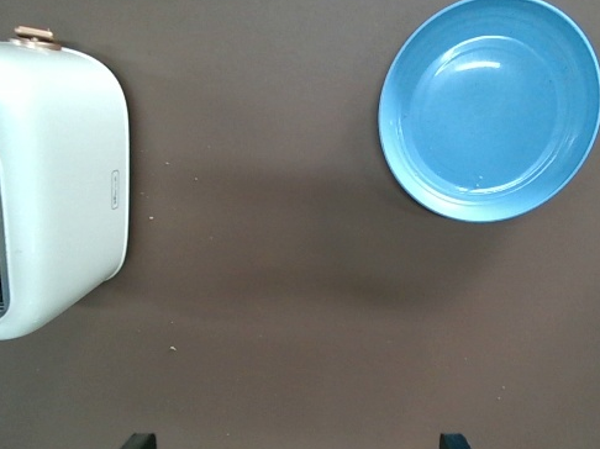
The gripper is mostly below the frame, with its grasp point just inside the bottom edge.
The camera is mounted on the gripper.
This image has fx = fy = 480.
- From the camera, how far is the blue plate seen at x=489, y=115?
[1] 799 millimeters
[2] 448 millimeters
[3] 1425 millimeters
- [2] 448 millimeters
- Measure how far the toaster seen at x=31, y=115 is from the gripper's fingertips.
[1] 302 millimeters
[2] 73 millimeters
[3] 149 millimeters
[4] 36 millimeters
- [1] 302 millimeters
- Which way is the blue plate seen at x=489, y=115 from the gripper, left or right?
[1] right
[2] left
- [1] right
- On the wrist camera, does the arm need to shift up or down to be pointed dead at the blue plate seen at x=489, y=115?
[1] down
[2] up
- [2] up
